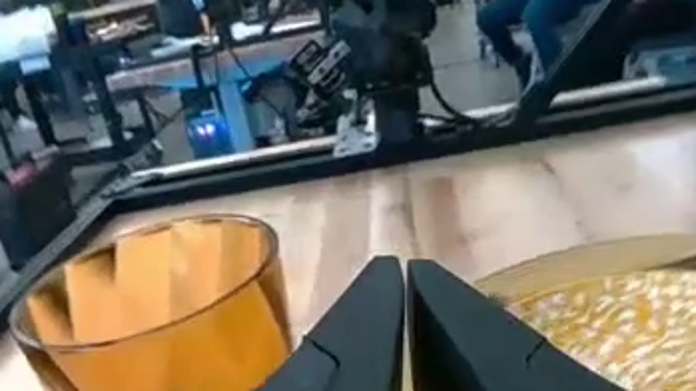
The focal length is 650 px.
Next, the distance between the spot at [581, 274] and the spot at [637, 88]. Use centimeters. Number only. 43.1
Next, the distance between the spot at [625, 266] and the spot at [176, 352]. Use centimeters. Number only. 36.9
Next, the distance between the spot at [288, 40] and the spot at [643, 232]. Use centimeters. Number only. 208.3
